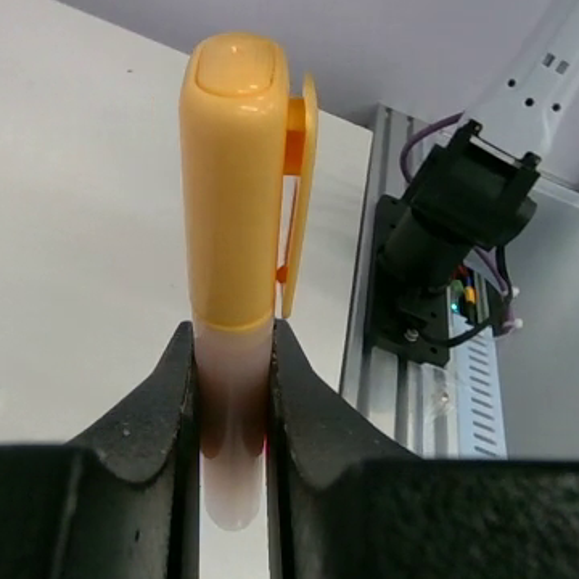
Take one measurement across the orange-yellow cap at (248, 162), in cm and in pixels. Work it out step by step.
Real size ≈ 4.6 cm
Endpoints: (248, 34), (248, 330)
Apparent size = 330 - 34 = 296 px
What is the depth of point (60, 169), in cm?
52.3
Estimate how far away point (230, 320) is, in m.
0.10
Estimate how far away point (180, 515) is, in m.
0.08
